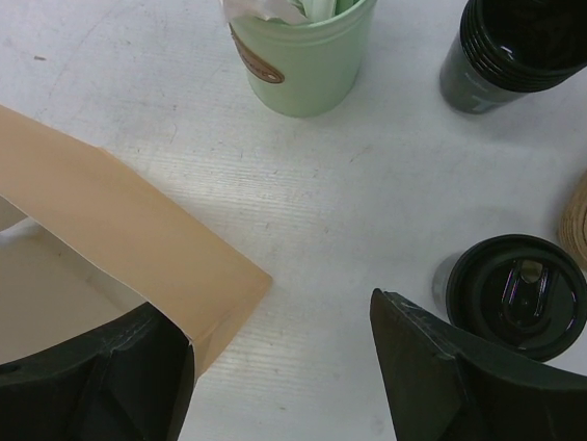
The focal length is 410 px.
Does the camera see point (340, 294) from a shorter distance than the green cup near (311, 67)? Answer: no
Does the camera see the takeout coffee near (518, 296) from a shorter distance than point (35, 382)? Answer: no
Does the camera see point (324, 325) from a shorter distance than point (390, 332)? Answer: no
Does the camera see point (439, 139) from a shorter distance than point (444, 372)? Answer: no
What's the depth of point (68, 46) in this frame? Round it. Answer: about 40 cm
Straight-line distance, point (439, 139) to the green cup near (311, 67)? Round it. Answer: about 16 cm
